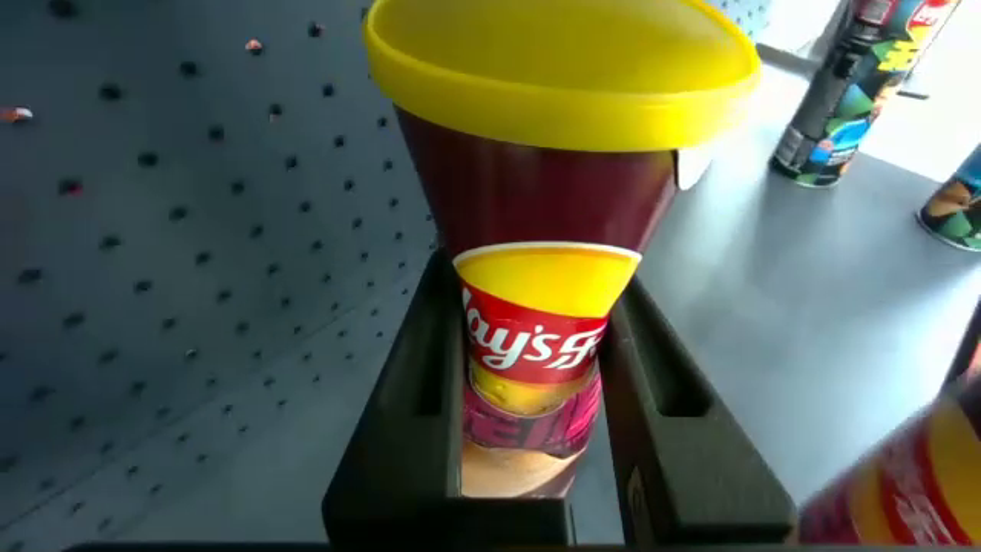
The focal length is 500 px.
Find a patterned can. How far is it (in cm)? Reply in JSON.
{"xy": [891, 25], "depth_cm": 38.0}
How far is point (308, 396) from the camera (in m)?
0.319
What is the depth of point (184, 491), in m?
0.278
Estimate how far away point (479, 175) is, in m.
0.070
